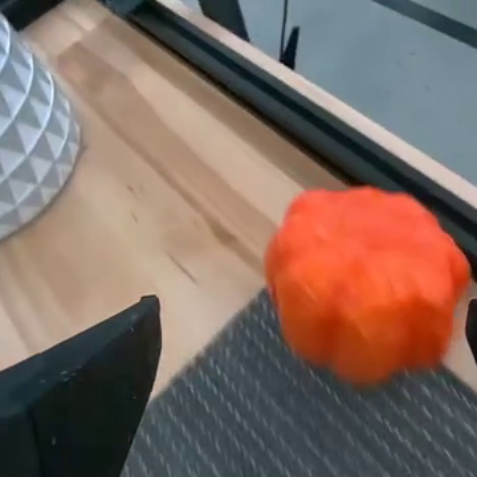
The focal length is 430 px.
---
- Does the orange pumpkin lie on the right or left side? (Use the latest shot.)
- Right
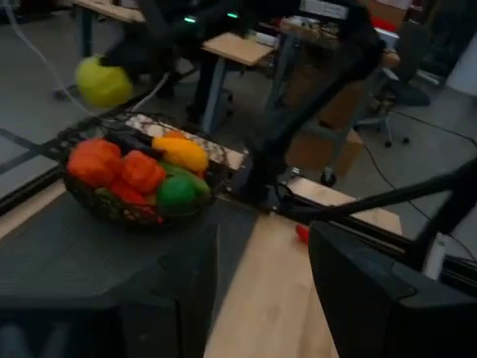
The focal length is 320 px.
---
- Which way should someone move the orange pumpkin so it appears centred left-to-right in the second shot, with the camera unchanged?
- Right
